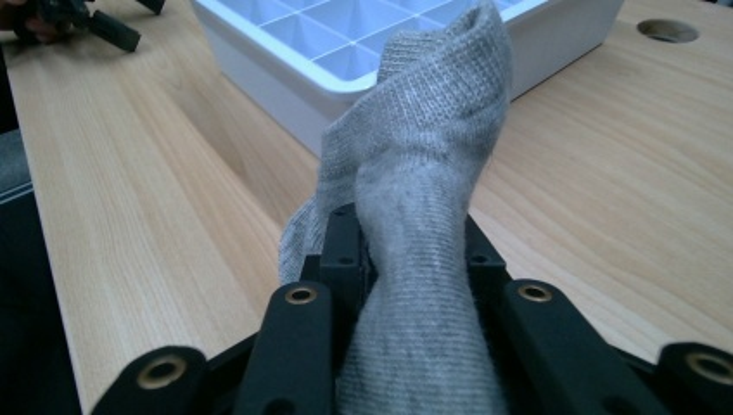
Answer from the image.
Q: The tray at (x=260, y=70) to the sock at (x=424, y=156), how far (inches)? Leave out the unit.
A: 8.0
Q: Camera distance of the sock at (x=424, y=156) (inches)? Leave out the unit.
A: 3.3
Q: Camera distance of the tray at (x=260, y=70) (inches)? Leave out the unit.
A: 9.9
